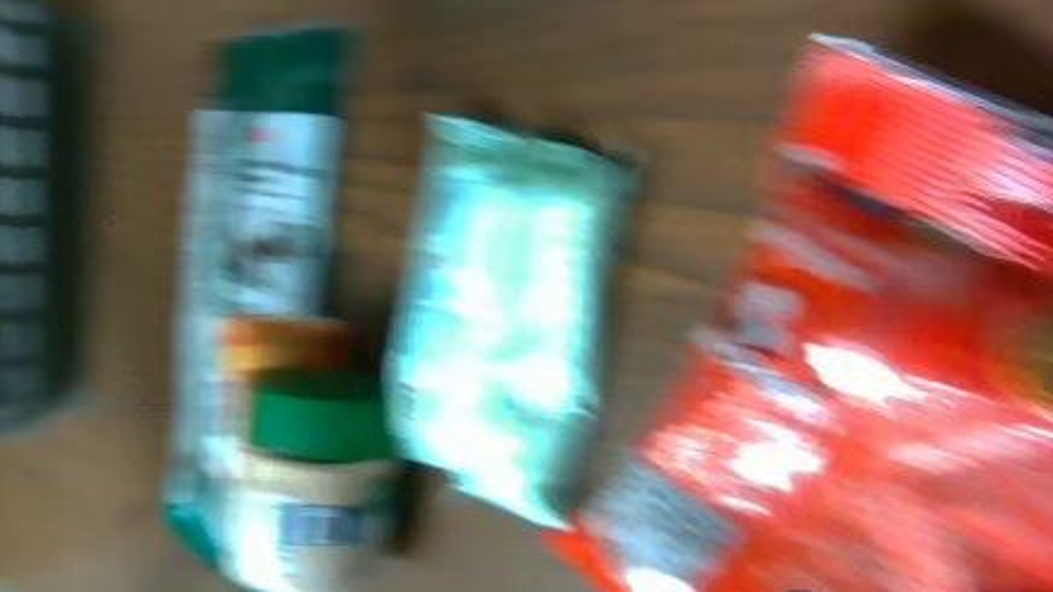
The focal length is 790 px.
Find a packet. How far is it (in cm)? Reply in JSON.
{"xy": [525, 196], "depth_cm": 24.8}
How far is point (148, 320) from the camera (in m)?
0.548
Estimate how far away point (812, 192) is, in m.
0.175
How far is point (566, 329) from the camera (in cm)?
24.9
